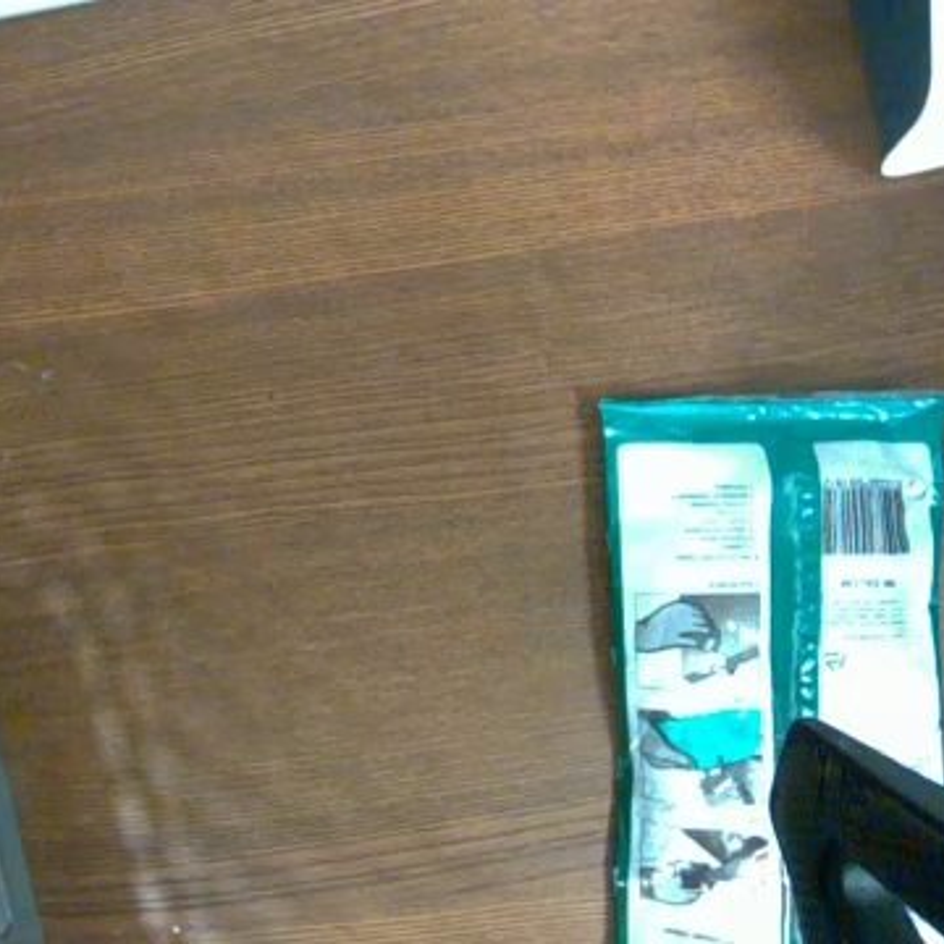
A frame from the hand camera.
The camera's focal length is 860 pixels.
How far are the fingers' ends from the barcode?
~326 mm

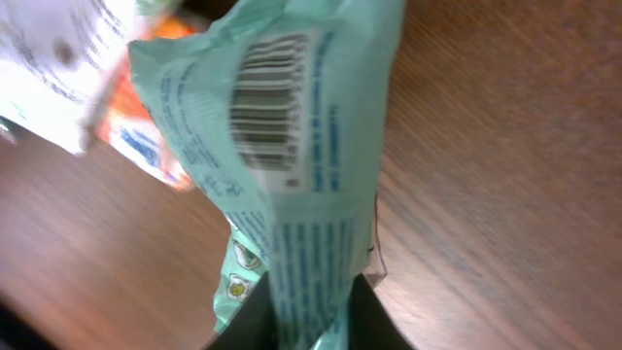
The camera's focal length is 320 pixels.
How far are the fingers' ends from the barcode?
~50 mm

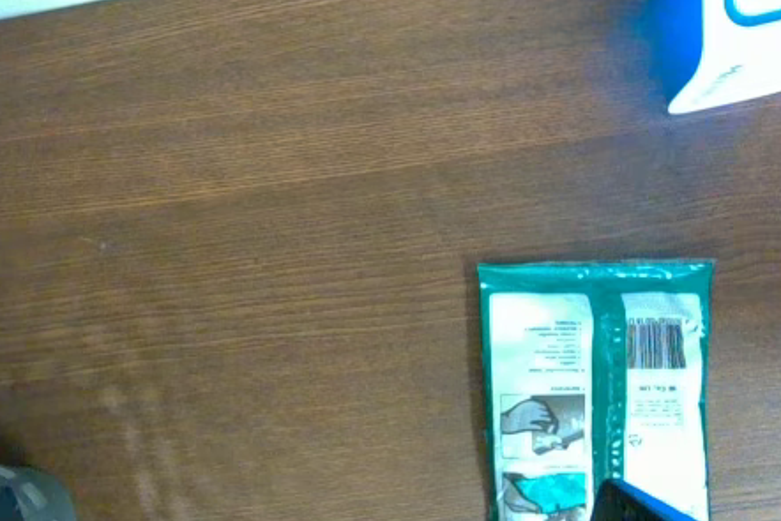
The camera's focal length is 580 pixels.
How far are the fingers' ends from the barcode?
~327 mm

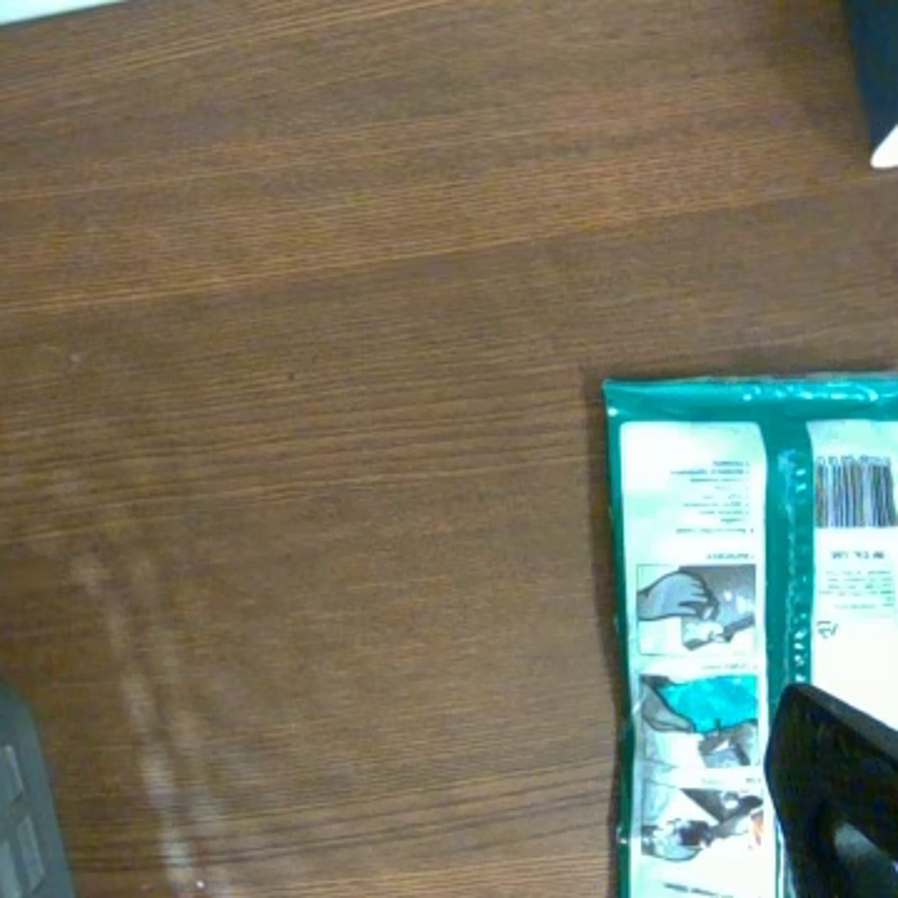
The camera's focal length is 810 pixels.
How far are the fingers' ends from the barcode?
~326 mm

